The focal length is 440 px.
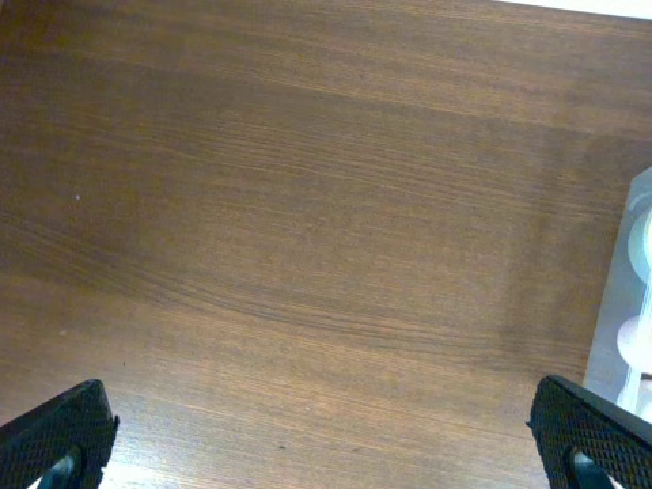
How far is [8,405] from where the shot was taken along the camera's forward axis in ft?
1.614

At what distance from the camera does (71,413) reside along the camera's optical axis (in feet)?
0.264

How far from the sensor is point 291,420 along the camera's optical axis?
46.5 centimetres

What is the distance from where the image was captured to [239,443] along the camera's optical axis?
465 millimetres

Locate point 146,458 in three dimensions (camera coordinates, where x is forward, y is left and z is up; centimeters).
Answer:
(47.1, 19.3, -23.0)

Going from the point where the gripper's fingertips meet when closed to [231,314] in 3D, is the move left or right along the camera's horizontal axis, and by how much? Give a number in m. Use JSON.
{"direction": "left", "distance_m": 0.103}

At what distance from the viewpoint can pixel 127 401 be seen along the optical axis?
482mm

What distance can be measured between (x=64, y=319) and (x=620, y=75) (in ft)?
2.263

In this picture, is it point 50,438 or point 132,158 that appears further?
point 132,158

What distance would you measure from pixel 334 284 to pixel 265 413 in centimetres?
15.6

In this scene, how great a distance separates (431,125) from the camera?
501 mm

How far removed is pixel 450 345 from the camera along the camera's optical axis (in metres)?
0.463

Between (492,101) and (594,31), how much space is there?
0.146 meters

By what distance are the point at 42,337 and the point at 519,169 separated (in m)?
0.570

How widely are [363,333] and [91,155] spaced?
1.263ft

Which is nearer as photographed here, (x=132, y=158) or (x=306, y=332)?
(x=306, y=332)

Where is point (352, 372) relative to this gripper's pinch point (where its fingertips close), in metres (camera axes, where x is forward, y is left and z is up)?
(0.372, -0.029, -0.102)

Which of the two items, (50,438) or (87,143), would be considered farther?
(87,143)

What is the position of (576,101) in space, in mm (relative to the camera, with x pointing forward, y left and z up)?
(492, -283, 162)

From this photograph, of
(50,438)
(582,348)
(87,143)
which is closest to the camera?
(50,438)

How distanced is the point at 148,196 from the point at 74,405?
1.546 feet

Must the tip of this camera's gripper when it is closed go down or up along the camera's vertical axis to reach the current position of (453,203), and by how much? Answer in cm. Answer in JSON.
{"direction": "up", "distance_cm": 8.0}

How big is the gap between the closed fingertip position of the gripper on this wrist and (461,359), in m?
0.401

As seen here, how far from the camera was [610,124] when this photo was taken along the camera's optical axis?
485mm

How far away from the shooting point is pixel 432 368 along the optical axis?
46.1cm

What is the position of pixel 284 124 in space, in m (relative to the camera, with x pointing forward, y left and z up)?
(0.516, 0.048, 0.141)

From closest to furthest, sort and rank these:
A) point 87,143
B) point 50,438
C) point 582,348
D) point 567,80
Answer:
point 50,438 → point 582,348 → point 567,80 → point 87,143
